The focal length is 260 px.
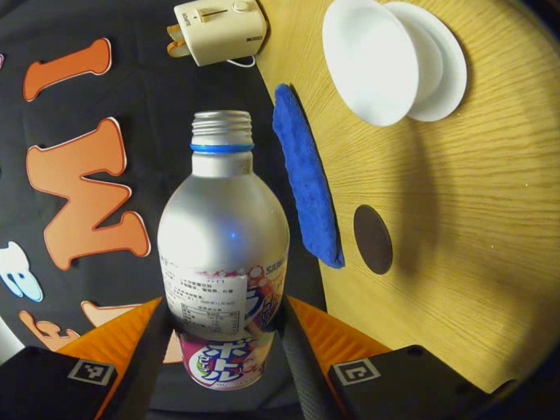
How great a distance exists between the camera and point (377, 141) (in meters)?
0.234

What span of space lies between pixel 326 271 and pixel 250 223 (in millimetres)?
505

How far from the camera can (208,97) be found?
532mm

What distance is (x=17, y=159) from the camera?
16.46 inches

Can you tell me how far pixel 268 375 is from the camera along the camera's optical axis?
0.617 meters

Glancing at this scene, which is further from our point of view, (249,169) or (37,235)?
(37,235)

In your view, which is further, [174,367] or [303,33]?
[174,367]

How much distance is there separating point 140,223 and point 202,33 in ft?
1.534

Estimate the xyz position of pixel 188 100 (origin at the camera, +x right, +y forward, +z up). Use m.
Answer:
(-0.205, 0.521, 0.296)

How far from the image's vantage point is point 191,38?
327 mm

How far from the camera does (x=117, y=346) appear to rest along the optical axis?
0.258 feet

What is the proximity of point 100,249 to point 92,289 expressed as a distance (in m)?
0.155

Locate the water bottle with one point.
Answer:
(223, 226)

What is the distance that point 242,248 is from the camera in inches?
3.79

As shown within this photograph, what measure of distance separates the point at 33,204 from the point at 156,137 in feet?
1.398

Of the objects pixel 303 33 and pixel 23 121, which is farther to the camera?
pixel 23 121

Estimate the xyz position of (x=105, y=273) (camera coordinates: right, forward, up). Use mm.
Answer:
(-427, 517, -193)

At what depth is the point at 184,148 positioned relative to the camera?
529mm
